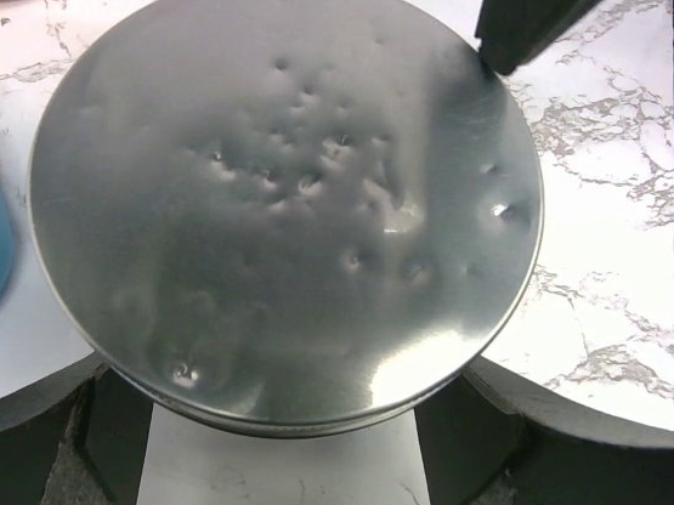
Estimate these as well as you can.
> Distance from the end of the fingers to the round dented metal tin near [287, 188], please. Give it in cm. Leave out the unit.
8.0
